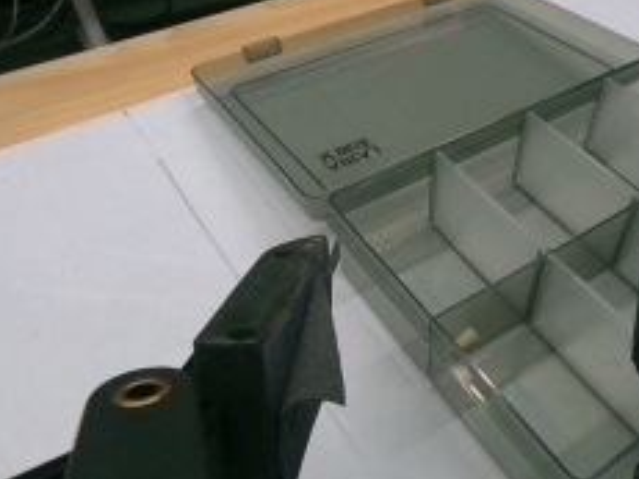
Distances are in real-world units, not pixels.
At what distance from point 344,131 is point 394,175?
8.0 cm

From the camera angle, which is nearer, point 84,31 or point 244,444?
point 244,444

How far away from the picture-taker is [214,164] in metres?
0.302

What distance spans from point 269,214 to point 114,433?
213mm

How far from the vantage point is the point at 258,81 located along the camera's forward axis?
0.334 meters

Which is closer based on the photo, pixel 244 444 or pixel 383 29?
pixel 244 444

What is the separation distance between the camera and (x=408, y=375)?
21.4cm

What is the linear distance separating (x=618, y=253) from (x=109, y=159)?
0.780 ft

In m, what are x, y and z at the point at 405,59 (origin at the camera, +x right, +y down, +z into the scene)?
(0.050, -0.104, 0.347)

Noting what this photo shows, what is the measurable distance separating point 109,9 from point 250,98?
167.0 cm

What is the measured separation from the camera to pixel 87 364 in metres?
0.232

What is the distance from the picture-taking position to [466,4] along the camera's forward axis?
38.5 centimetres

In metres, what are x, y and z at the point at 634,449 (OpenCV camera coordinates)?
(0.083, 0.056, 0.146)

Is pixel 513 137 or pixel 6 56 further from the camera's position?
pixel 6 56

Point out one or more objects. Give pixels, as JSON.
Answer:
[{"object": "box", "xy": [491, 186]}]

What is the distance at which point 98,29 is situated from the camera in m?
1.607

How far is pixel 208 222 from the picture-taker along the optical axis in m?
0.275

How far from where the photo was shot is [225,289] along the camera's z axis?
250 mm
